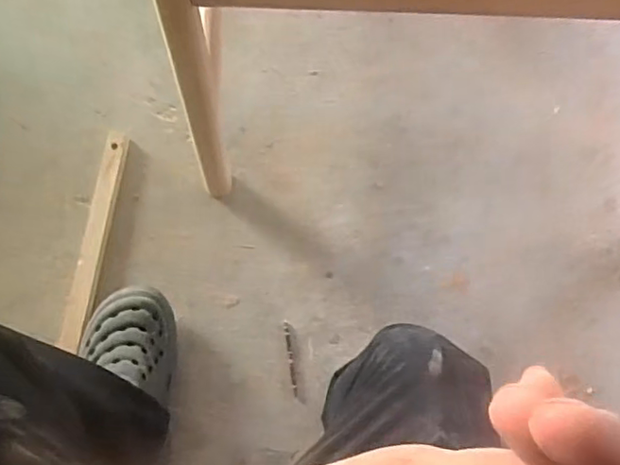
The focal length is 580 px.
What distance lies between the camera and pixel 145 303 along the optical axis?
0.713m

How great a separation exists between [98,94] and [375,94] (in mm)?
390

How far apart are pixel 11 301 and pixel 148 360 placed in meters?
0.240

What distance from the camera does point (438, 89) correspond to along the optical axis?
0.817 m

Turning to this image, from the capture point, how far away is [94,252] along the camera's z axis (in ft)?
2.524

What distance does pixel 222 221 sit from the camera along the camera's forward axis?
780 mm

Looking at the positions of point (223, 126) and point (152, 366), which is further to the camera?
point (223, 126)

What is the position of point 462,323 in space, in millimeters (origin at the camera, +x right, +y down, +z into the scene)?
(199, 119, 753)

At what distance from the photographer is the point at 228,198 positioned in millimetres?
784

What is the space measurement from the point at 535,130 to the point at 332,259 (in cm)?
33.2

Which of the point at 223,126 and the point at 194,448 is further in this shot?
the point at 223,126

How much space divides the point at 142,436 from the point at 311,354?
231 millimetres

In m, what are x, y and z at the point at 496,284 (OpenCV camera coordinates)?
(0.246, 0.069, 0.761)

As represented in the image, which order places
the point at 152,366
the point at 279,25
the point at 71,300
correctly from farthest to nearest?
the point at 279,25, the point at 71,300, the point at 152,366

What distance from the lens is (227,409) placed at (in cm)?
72.9

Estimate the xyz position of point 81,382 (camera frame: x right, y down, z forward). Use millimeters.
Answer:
(-207, 136, 527)

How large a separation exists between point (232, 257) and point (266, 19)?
0.353m

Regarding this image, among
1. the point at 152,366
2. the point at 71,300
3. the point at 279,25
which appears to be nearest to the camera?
the point at 152,366

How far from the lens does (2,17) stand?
814mm

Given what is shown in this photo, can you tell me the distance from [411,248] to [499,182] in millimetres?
148

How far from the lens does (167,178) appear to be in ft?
2.599

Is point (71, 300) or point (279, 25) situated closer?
point (71, 300)

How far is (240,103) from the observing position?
31.99 inches
